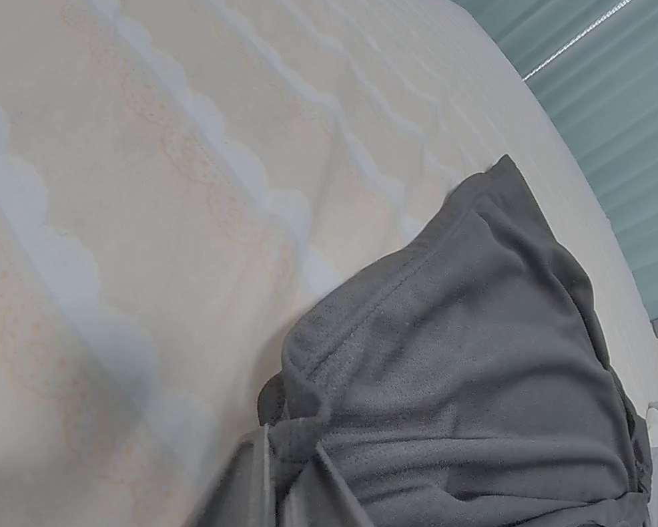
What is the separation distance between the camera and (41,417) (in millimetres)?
65

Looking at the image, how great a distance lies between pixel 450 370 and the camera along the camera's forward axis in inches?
6.07

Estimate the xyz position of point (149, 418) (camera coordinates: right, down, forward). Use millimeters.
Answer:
(-48, 43, 81)

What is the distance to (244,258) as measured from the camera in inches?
4.63

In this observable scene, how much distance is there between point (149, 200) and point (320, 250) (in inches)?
2.72

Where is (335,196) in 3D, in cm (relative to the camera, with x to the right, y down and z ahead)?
(0.3, -3.1, 16.0)

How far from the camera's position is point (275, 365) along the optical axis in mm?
111

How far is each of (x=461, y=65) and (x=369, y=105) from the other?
1.189 feet

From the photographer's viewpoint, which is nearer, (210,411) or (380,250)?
(210,411)

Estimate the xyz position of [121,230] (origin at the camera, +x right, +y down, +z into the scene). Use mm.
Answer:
(-63, -10, 94)

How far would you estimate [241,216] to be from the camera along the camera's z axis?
0.404 feet

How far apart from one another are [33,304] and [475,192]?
26.0 centimetres

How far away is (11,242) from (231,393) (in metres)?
0.079

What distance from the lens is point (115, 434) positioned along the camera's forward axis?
7.5 centimetres

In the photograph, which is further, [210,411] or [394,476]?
[394,476]

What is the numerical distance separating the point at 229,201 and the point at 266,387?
6.7 cm

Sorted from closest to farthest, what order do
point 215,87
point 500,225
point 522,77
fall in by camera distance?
point 215,87, point 500,225, point 522,77

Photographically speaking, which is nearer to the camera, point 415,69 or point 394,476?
point 394,476

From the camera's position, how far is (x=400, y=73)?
0.287m

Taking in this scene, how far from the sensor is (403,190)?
200 mm

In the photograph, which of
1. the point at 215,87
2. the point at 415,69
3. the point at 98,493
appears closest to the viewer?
the point at 98,493

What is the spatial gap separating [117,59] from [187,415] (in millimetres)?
140

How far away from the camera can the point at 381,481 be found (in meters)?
0.112
